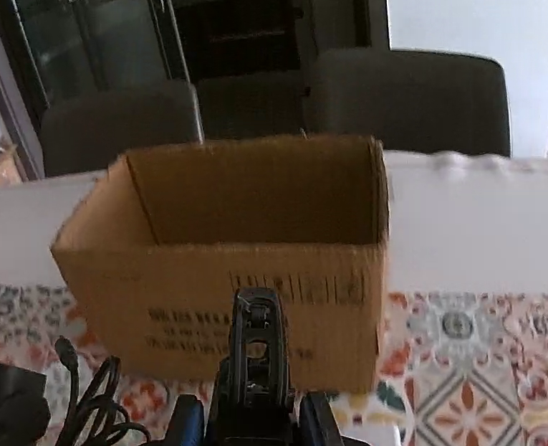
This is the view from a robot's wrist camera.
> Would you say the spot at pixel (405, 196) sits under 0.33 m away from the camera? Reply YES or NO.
NO.
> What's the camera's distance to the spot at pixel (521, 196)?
0.529 m.
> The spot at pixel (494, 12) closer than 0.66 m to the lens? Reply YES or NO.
NO.
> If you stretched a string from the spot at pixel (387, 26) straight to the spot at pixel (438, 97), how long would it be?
0.651 m.
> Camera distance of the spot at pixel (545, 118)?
1.350 m.
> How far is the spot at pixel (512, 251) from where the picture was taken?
0.445 m.
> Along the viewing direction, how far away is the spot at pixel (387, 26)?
1.265 m.
